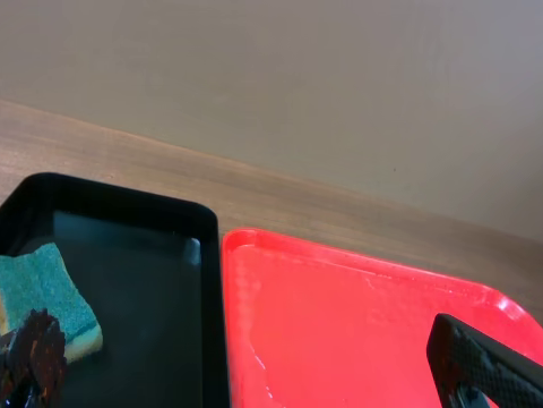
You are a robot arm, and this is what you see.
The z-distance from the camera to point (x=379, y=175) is 681 mm.
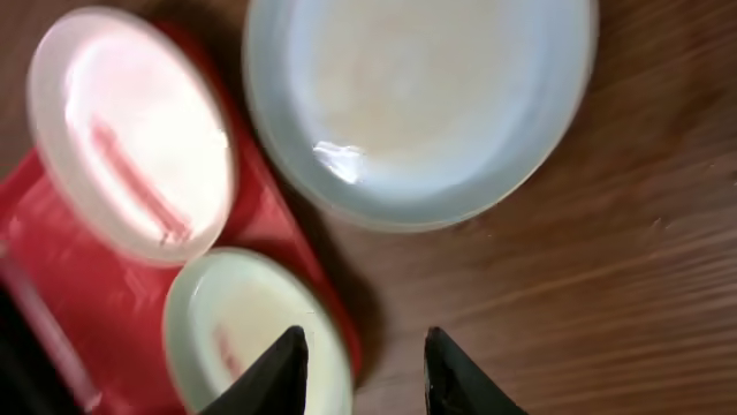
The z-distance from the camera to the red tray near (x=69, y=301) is 408 mm.
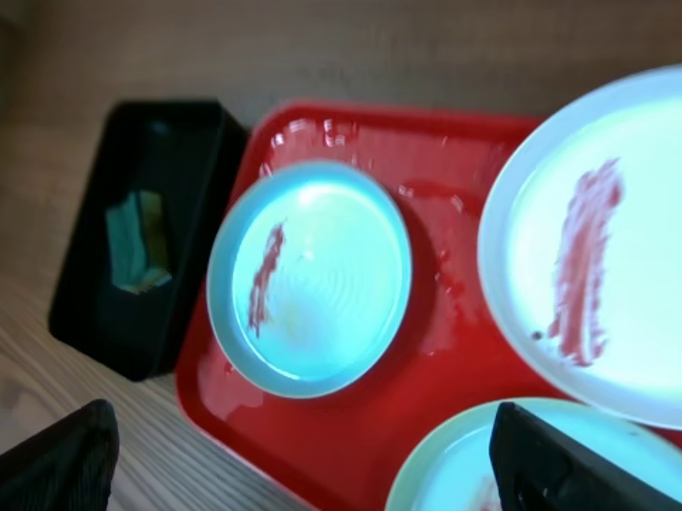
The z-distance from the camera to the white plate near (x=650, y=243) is 269 mm.
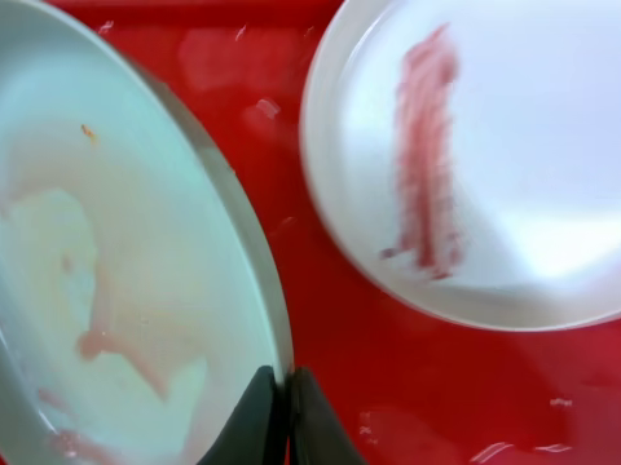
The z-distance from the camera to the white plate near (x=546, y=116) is 202 mm.
